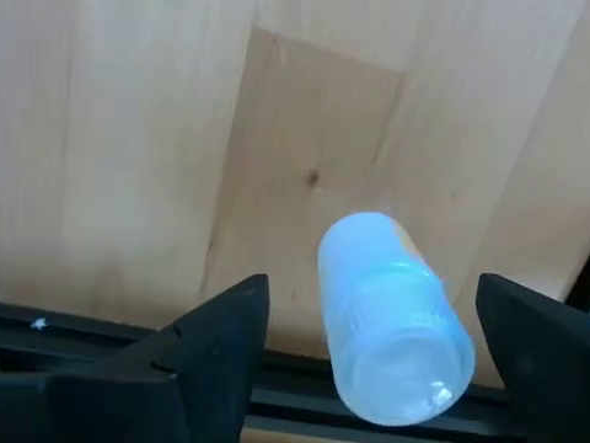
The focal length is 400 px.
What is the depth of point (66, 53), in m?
0.113
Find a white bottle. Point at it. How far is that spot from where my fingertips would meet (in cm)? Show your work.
Where the fingertips would meet: at (371, 295), depth ≈ 11.0 cm
White bottle: at (400, 343), depth ≈ 8.7 cm
Ahead = object depth - fingertip depth = 8.7 - 11.0 = -2.3 cm
Right of the fingertips ≈ 0.4 cm
Down from the fingertips ≈ 0.7 cm
Straight-line distance = √(ahead² + right² + down²) = √((-2.3)² + 0.4² + 0.7²) = 2.4 cm
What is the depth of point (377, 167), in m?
0.134
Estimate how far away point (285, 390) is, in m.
0.145
